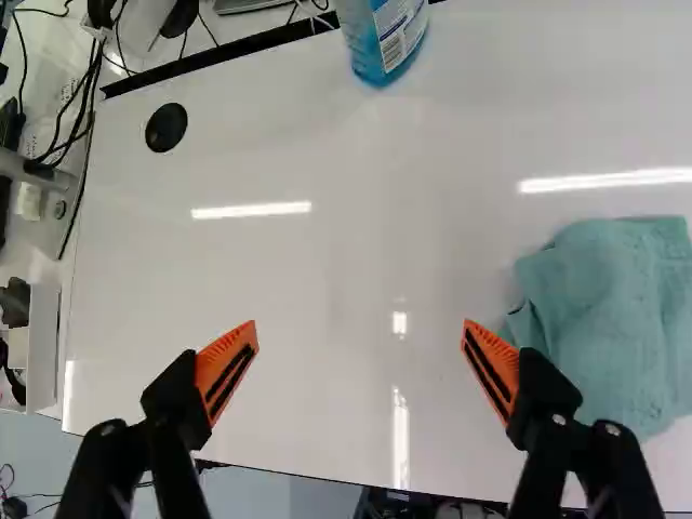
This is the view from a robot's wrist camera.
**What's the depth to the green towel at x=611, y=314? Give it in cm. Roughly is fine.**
20cm

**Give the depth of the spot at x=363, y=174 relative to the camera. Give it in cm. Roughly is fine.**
32cm

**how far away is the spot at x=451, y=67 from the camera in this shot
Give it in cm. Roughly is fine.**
31cm

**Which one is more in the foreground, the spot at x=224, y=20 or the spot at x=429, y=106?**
the spot at x=429, y=106

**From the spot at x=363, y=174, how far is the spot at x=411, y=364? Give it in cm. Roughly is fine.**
23cm

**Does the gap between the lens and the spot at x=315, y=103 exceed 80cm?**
no

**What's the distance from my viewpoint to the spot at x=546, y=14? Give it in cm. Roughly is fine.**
29cm

